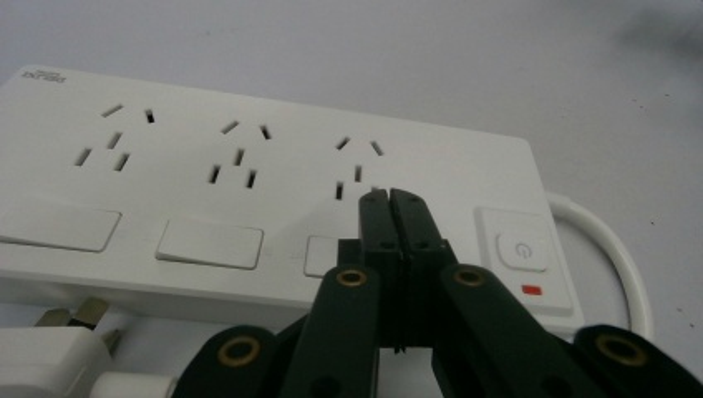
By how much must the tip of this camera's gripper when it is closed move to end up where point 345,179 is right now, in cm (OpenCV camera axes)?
(-1.2, -1.5, 1.9)

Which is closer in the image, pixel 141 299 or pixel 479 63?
pixel 141 299

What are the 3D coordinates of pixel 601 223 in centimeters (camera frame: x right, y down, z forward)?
(11.1, 1.1, 15.9)

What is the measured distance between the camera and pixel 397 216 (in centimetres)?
9.4

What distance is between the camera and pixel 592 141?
0.205 meters

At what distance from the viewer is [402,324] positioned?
8.0cm

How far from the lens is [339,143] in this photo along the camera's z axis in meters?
0.142

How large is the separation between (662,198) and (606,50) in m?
0.141

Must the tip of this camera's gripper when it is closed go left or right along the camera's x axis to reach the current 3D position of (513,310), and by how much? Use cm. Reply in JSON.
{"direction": "right", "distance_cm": 1.8}

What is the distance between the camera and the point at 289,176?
5.09 inches

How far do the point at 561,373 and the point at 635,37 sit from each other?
0.346 meters

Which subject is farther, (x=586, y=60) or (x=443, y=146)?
(x=586, y=60)

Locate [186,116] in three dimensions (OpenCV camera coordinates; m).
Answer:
(-0.064, -0.032, 0.138)

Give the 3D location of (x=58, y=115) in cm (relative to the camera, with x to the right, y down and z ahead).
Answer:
(-10.6, -3.1, 12.9)

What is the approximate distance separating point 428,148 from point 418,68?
93 millimetres

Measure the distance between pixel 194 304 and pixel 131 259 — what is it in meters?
0.022

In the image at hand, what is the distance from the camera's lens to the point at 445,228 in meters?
0.126

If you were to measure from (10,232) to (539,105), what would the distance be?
0.818 ft

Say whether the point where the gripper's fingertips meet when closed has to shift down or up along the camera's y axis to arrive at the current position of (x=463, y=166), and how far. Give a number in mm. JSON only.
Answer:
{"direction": "up", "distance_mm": 21}

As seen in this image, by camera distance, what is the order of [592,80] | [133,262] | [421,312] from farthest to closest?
[592,80] > [133,262] > [421,312]

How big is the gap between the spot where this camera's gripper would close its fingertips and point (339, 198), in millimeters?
23

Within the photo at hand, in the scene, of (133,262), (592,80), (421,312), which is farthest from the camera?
(592,80)

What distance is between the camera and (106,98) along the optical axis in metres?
0.137

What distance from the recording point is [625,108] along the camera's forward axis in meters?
0.228

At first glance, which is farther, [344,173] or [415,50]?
[415,50]

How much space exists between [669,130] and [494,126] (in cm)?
12.0

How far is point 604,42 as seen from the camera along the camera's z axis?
27.5cm
